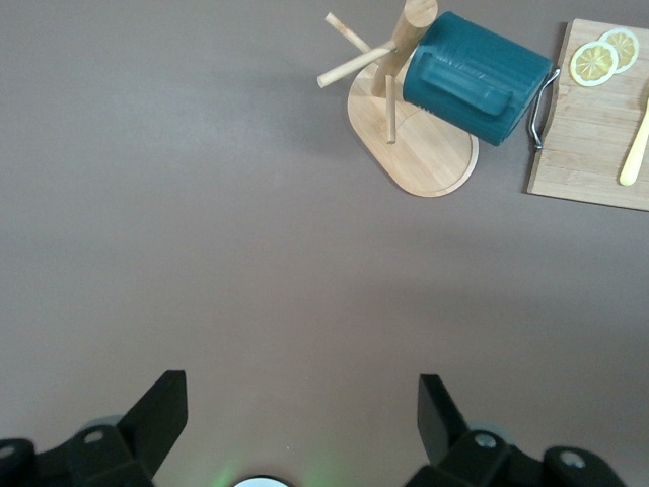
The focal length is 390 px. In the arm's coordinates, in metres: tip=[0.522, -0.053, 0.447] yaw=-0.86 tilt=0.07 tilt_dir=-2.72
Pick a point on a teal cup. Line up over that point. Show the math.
Teal cup: pixel (470, 76)
Where the gripper would land: (327, 242)
Offset right in the picture ≈ 0.119 m
Offset up in the picture ≈ 0.167 m
Picture right, in the arm's axes = (cos(yaw), sin(yaw)) = (cos(-0.86), sin(-0.86)) = (0.652, -0.758)
Picture up, in the arm's axes = (-sin(yaw), cos(yaw)) = (0.758, 0.652)
Move = offset right * picture right + offset up * picture up = 0.119 * (0.652, -0.758) + 0.167 * (0.758, 0.652) = (0.204, 0.019) m
New position = tip + move = (0.522, -0.053) + (0.204, 0.019) = (0.726, -0.034) m
Distance to move = sqrt(0.204^2 + 0.019^2) = 0.205 m
Lined up to begin with (within 0.02 m)? 0.205 >= 0.02, so no
